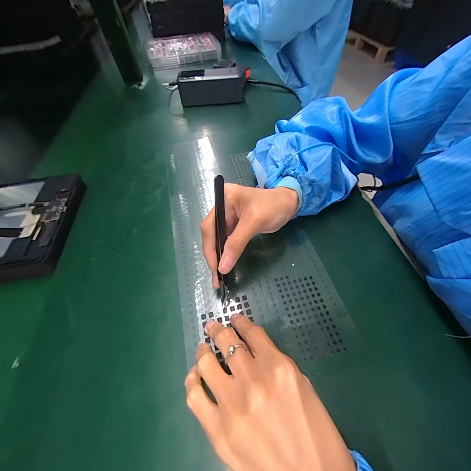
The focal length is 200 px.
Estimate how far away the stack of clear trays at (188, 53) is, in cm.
64.3
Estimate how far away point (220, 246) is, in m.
0.175
